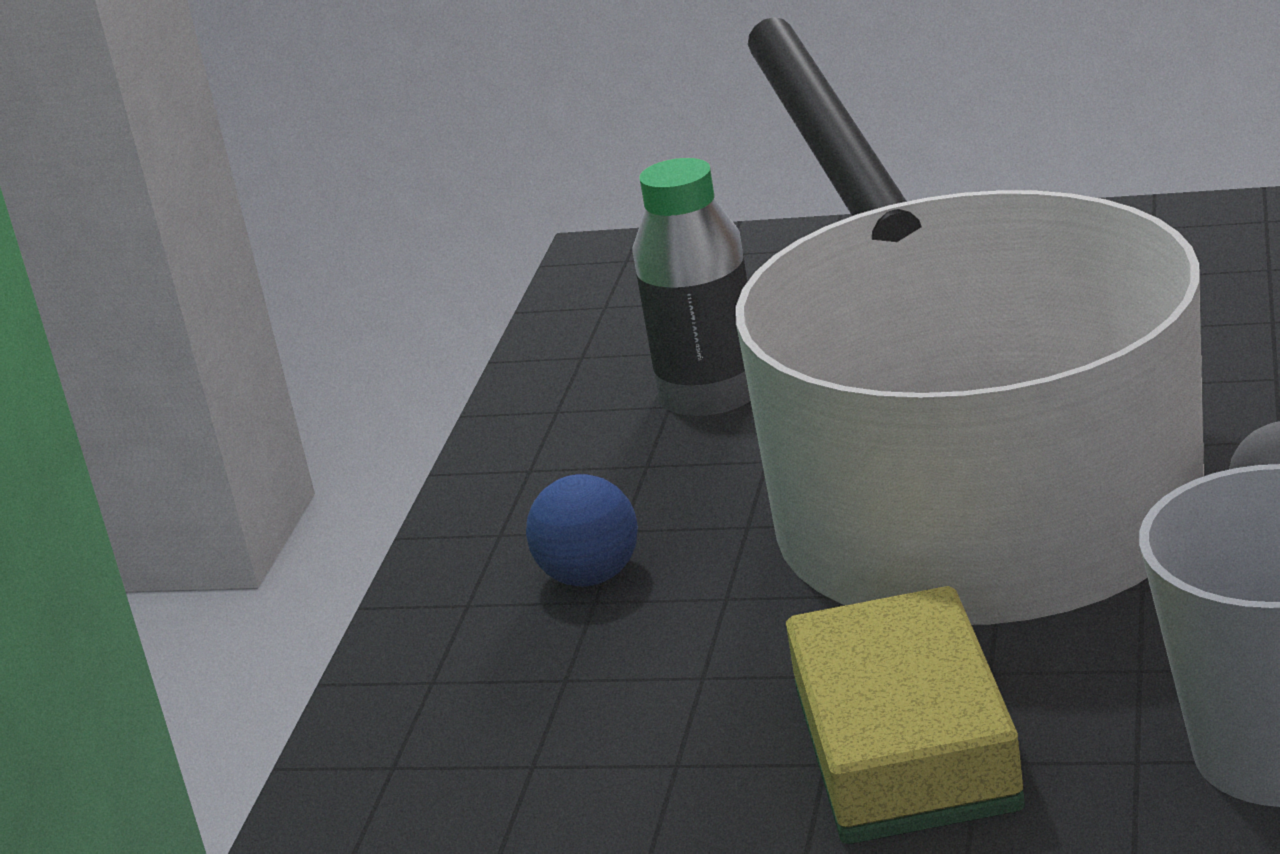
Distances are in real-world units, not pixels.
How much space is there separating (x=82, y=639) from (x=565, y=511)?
55.5cm

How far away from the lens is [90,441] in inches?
95.62

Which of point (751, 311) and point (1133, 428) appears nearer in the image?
point (1133, 428)

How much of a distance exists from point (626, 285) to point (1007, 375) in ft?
0.780

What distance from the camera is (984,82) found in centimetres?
340.8

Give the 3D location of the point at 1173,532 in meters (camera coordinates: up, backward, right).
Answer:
(-0.033, -0.757, 0.169)

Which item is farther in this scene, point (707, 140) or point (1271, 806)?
point (707, 140)

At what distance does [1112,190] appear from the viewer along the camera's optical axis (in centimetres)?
301.6

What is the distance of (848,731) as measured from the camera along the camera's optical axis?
762mm

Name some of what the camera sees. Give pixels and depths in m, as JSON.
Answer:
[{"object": "pot", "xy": [956, 319], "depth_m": 0.979}, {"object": "ball", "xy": [581, 530], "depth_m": 0.896}]

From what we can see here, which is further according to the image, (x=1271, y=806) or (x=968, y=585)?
(x=968, y=585)

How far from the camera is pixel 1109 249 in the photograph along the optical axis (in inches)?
36.77

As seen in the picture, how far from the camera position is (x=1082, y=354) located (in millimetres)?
967

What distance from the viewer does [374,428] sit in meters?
2.764

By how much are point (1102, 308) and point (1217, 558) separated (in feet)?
0.660

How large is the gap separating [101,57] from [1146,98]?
1591 millimetres

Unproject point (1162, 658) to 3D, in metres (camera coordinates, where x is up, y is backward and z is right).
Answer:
(-0.079, -0.822, 0.179)

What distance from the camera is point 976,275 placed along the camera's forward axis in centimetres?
96.9
